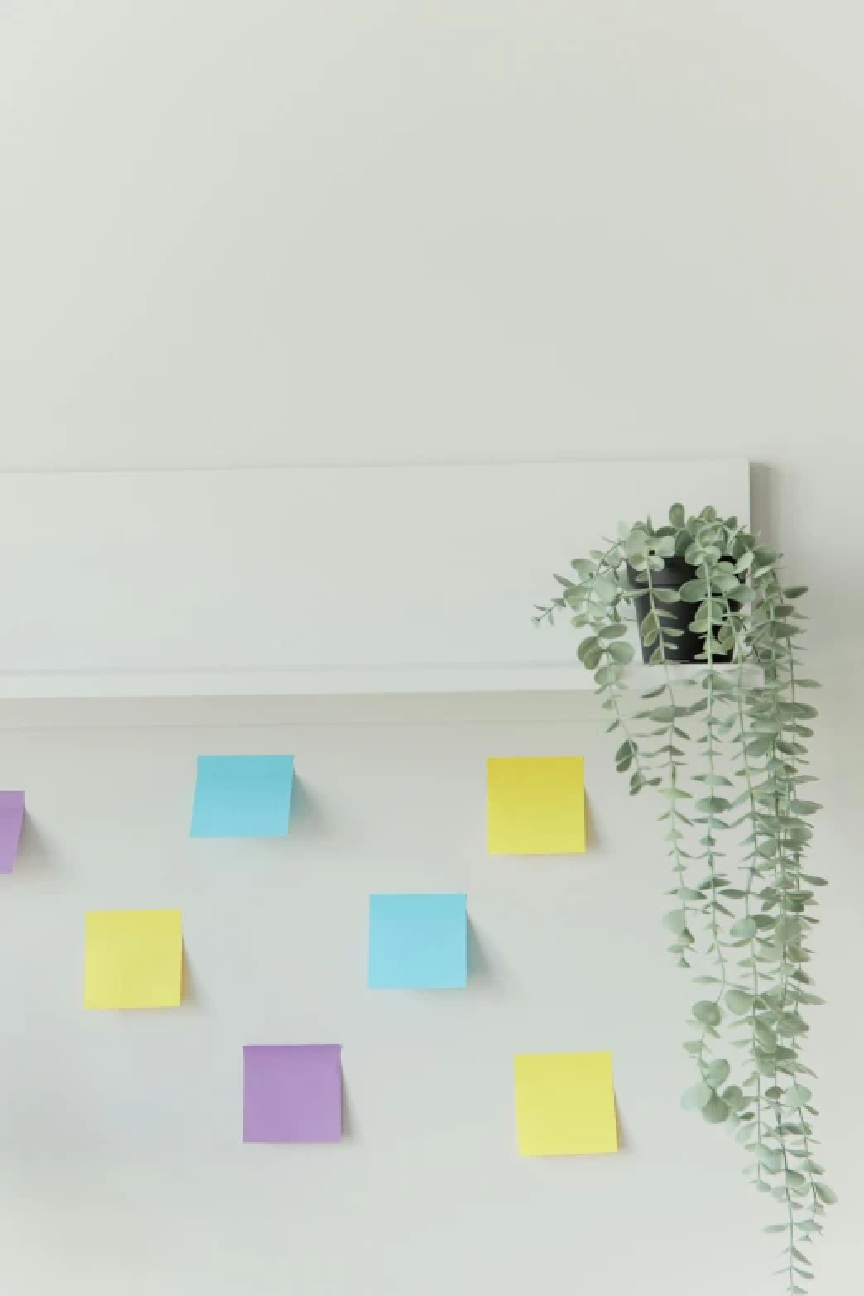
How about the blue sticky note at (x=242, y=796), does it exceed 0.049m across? yes
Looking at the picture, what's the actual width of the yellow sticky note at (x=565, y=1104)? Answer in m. 0.08m
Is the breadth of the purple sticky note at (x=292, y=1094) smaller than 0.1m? yes
